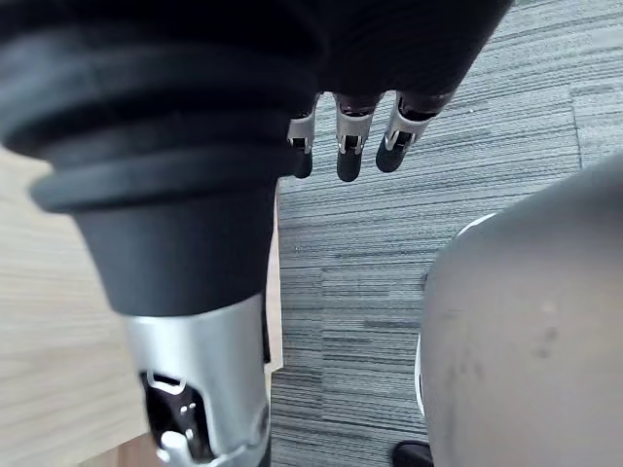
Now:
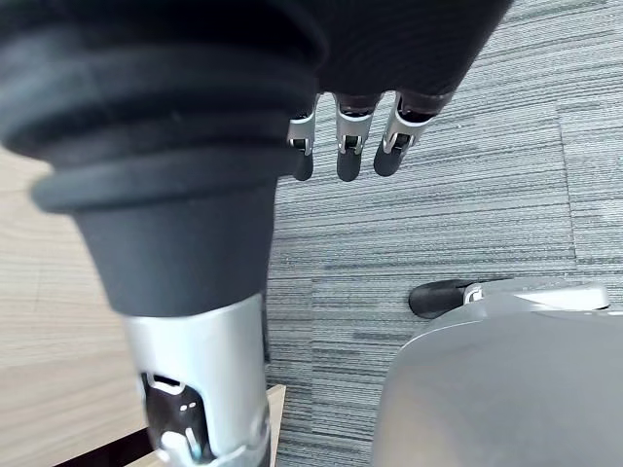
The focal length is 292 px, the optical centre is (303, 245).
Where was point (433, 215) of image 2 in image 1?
[445, 202]
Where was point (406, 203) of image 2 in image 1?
[417, 190]
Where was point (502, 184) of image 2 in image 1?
[516, 169]
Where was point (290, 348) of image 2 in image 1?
[300, 337]
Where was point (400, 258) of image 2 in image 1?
[411, 246]
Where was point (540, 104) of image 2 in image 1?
[553, 88]
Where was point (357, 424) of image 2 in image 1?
[368, 411]
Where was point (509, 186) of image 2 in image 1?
[523, 171]
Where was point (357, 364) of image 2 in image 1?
[368, 352]
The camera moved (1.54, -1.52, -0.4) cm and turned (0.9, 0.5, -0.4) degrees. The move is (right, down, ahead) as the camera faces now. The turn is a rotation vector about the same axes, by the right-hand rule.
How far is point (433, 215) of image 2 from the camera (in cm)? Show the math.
In image 1: (445, 202)
Lens distortion: small
Corrected for the turn = (445, 202) rotated by (-0.9, -0.5, 0.4) degrees = (442, 208)
Parallax in x = 442 - 433 = 9 px, too small to triangulate
Estimated depth ≈ 59.7 cm
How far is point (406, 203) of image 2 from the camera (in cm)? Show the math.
In image 1: (417, 190)
Lens distortion: small
Corrected for the turn = (417, 190) rotated by (-0.9, -0.5, 0.4) degrees = (414, 196)
Parallax in x = 414 - 406 = 8 px, too small to triangulate
Estimated depth ≈ 62.0 cm
